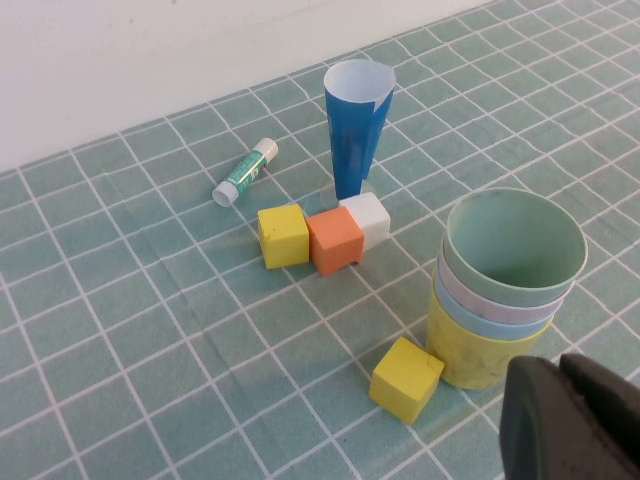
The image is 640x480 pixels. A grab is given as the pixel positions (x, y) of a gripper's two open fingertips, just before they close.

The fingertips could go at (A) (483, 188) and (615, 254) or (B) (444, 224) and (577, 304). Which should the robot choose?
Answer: B

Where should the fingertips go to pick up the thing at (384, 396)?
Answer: [[423, 245], [562, 328]]

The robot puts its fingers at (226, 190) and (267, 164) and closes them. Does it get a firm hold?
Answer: No

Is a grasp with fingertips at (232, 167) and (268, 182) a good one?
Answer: Yes

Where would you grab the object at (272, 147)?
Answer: [[222, 169], [272, 185]]

